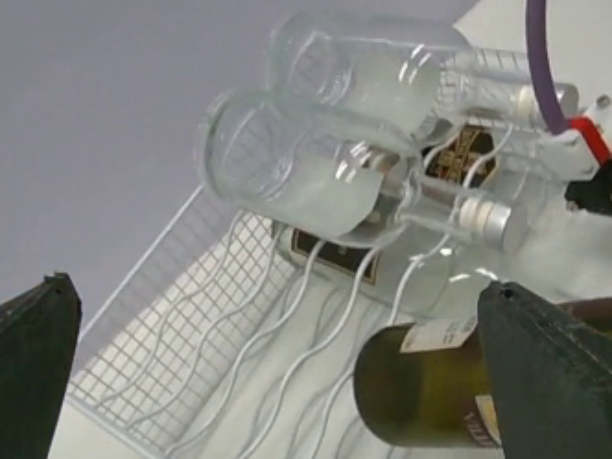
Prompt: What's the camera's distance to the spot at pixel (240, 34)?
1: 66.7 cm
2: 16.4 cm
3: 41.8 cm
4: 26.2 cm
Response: 1

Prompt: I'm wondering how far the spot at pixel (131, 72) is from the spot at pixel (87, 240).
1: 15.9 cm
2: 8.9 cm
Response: 1

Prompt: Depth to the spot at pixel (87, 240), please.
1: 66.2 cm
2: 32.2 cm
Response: 1

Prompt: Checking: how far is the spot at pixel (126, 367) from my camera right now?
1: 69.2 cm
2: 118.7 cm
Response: 1

